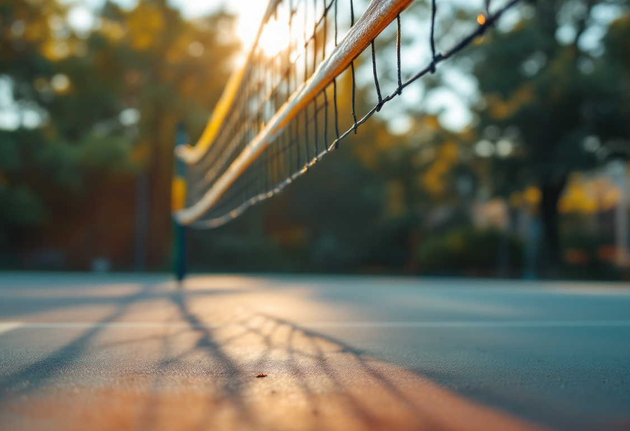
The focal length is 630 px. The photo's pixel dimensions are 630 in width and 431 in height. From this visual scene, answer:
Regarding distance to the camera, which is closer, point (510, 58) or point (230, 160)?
point (230, 160)

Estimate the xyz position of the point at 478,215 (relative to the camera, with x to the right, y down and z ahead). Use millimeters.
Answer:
(14700, 25, 56272)

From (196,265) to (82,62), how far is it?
455 inches

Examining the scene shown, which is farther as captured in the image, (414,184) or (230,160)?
(414,184)

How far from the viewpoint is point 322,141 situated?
90.6 ft

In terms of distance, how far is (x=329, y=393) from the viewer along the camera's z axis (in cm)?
222

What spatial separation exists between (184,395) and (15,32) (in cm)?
3197

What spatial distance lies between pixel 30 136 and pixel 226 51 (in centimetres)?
1034

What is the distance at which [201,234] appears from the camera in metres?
31.8

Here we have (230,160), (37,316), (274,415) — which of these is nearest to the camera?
(274,415)

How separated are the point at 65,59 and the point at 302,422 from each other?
32542 mm

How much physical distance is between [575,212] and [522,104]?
23.1 m

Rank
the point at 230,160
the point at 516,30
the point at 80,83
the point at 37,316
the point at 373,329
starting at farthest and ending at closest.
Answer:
the point at 80,83, the point at 516,30, the point at 230,160, the point at 37,316, the point at 373,329

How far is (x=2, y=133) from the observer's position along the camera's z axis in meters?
28.6

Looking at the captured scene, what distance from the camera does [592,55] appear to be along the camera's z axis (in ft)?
74.8

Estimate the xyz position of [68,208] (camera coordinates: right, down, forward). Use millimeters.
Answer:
(-12667, -361, 32250)

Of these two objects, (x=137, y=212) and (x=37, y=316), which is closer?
(x=37, y=316)

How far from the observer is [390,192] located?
35.6 meters

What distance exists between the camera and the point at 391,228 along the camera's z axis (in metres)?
32.8

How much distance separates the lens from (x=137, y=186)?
3283 centimetres

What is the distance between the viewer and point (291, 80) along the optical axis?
17.0 feet

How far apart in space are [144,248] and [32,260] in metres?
6.31

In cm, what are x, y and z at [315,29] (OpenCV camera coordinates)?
(0, -110, 371)
